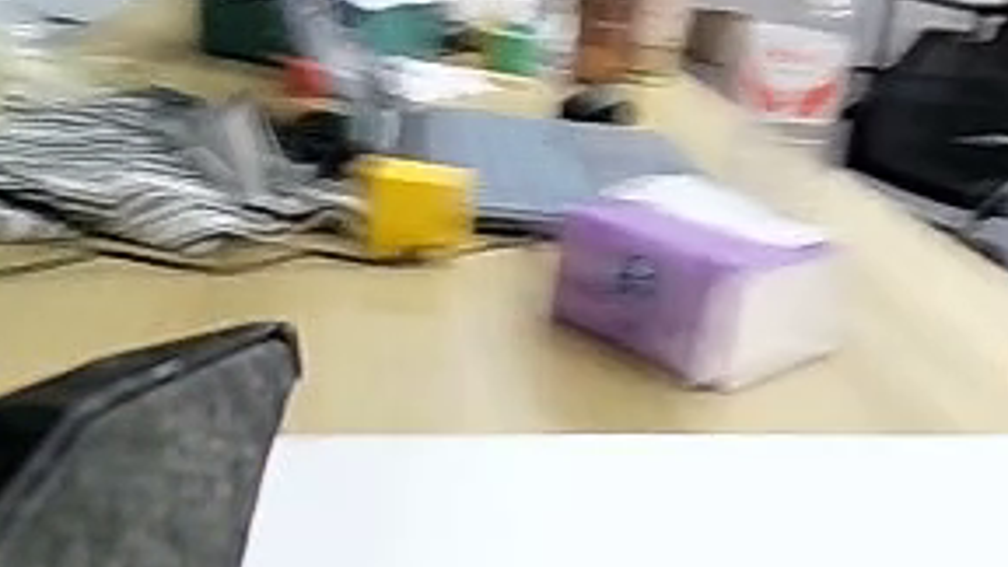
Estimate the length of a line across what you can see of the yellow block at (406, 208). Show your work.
True size: about 5.8 cm
Opposite edges: (365, 208), (474, 208)
Apparent size = 474 - 365 = 109 px
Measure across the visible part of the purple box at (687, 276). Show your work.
True size: about 15.1 cm
Opposite edges: (567, 222), (838, 345)
Apparent size = sqrt((838 - 567)^2 + (345 - 222)^2) = 298 px
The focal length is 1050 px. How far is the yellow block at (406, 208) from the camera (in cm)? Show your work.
Distance from the camera = focal length * true size / apparent size = 1050 * 5.8 / 109 = 55.9 cm
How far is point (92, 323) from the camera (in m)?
0.436
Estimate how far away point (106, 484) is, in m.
0.068
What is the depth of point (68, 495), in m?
0.064
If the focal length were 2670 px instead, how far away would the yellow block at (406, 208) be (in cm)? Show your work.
Distance from the camera = focal length * true size / apparent size = 2670 * 5.8 / 109 = 142.1 cm
